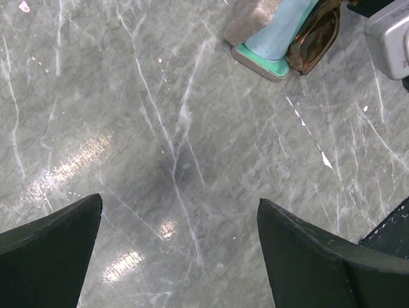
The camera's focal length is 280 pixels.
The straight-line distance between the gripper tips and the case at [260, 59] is 22.5 centimetres.
